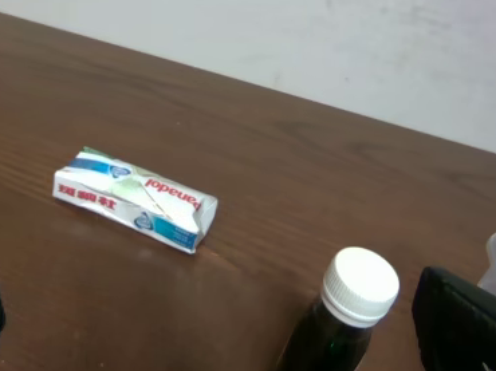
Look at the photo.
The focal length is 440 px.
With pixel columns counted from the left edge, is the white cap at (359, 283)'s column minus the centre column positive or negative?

positive

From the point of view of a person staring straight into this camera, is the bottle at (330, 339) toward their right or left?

left

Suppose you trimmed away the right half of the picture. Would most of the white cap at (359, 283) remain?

no

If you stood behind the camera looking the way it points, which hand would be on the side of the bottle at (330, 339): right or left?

right

